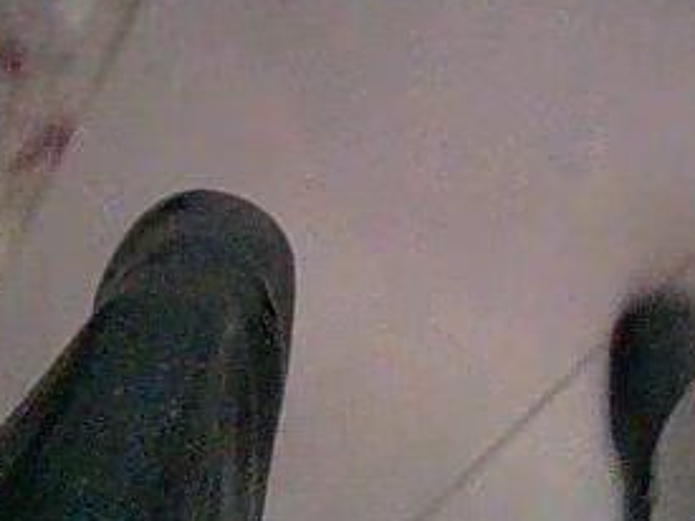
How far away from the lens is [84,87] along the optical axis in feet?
2.138

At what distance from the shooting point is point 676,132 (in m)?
0.590

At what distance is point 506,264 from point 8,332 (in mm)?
321

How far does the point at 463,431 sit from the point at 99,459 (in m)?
0.578

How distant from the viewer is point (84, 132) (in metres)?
0.657

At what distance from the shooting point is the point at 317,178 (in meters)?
0.632

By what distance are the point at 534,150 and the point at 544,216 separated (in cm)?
4.0

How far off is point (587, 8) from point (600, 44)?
0.022 m

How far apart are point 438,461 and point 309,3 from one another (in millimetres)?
291

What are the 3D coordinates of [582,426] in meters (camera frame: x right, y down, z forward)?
(0.144, 0.100, 0.618)

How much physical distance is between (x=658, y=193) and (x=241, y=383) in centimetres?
55.3

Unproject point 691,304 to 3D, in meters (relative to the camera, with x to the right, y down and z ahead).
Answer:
(0.206, 0.026, 0.598)

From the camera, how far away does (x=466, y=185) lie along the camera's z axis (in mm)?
615

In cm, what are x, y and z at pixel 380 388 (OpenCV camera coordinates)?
(2.1, 7.7, 63.4)

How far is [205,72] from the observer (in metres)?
0.641

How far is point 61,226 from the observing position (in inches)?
26.28

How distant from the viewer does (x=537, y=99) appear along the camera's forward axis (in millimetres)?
602

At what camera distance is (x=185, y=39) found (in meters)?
0.641
